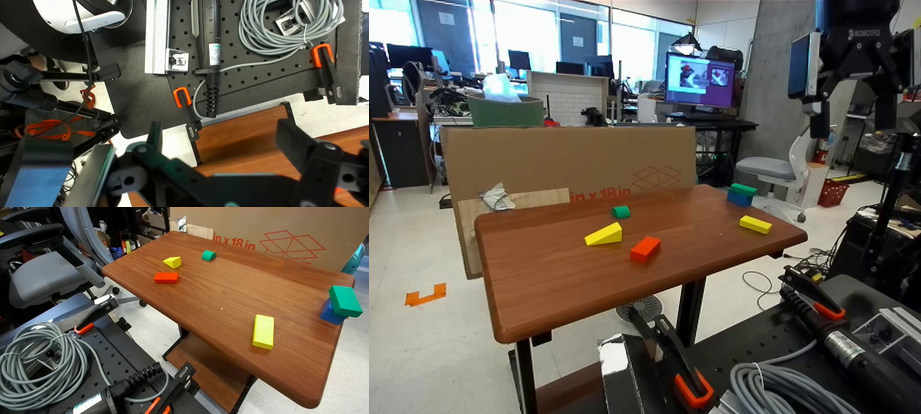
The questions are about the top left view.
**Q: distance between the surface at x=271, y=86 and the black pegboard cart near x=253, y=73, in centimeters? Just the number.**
4.4

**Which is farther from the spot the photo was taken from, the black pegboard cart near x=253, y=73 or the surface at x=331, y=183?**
black pegboard cart near x=253, y=73

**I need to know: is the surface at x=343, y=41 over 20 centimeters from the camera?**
yes

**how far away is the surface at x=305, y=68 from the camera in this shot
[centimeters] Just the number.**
41.4

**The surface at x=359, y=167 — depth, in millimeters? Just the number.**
104

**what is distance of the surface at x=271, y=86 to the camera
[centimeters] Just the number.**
42.3

